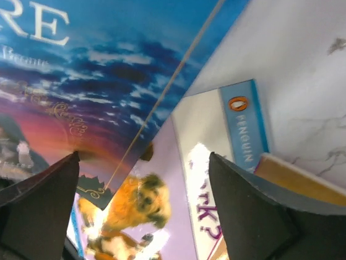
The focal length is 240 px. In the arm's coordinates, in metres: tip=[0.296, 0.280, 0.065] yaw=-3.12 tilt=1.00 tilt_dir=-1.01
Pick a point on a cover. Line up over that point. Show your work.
Cover: pixel (74, 70)
Going straight down, the gripper lands at: (143, 160)
Gap right in the image ≈ 0.009 m, ignoring height (the point only appears left of the landing spot because of the viewpoint)
Gap up in the image ≈ 0.047 m
Image right, in the arm's axes = (cos(yaw), sin(yaw)) = (cos(-3.12), sin(-3.12)) = (-1.000, -0.022)
Image up, in the arm's axes = (-sin(yaw), cos(yaw)) = (0.022, -1.000)
Move = gap right × image right + gap up × image up = 0.009 × (-1.000, -0.022) + 0.047 × (0.022, -1.000) = (-0.008, -0.047) m
Goal = tip + move = (0.296, 0.280) + (-0.008, -0.047) = (0.288, 0.233) m
Distance to move = √((-0.008)² + (-0.047)²) = 0.048 m
Already lined up (within 0.02 m)? 0.048 ≥ 0.02, so no
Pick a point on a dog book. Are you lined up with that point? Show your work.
Dog book: pixel (136, 213)
Going straight down, the gripper lands at: (143, 160)
Gap right in the image ≈ -0.050 m
Gap up in the image ≈ -0.063 m
Image right, in the arm's axes = (cos(yaw), sin(yaw)) = (cos(-3.12), sin(-3.12)) = (-1.000, -0.022)
Image up, in the arm's axes = (-sin(yaw), cos(yaw)) = (0.022, -1.000)
Move = gap right × image right + gap up × image up = -0.050 × (-1.000, -0.022) + (-0.063) × (0.022, -1.000) = (0.049, 0.064) m
Goal = tip + move = (0.296, 0.280) + (0.049, 0.064) = (0.345, 0.344) m
Distance to move = √(0.049² + 0.064²) = 0.081 m
Lined up (within 0.02 m)? 0.081 ≥ 0.02, so no
